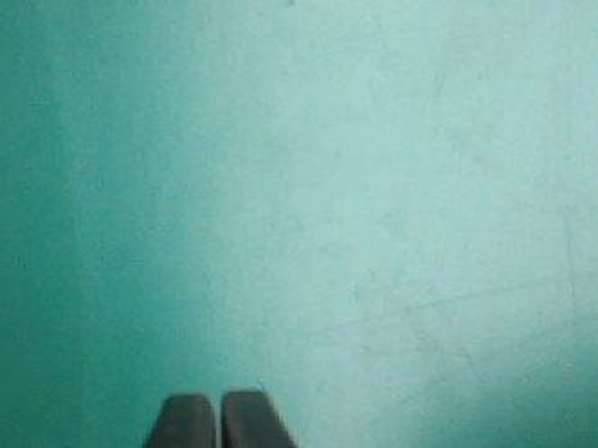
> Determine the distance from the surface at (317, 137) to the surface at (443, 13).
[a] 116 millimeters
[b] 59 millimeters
[b]
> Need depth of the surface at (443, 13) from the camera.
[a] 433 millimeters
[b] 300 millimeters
[b]
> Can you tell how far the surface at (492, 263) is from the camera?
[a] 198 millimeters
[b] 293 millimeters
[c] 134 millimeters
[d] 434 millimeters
[b]
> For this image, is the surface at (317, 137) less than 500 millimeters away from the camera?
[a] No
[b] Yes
[b]
